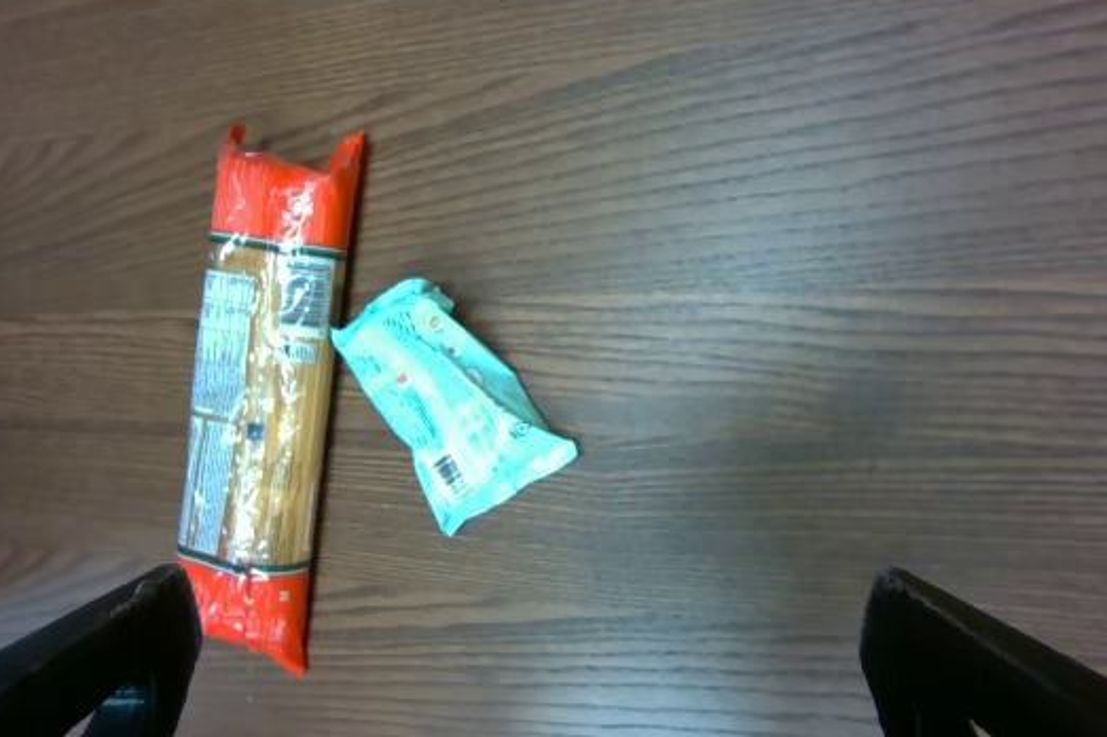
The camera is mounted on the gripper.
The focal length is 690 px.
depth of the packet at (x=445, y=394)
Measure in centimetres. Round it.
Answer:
About 36 centimetres.
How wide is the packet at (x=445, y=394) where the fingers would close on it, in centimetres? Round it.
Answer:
About 7 centimetres.
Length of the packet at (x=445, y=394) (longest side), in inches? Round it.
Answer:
About 5 inches.
